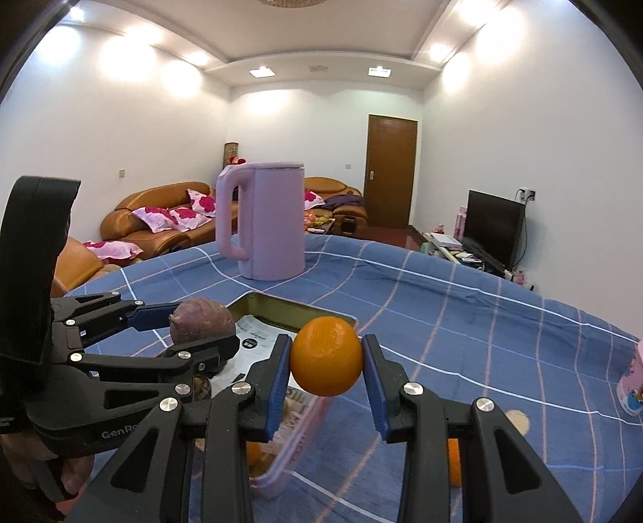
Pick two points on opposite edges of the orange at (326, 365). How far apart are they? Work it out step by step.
Physical span ≈ 3.8 cm
Edge pixels: (326, 316), (326, 396)
Span in pixels = 396 - 316 = 80 px
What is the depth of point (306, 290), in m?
0.422
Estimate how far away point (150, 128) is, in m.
2.065
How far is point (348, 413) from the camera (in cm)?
20.2
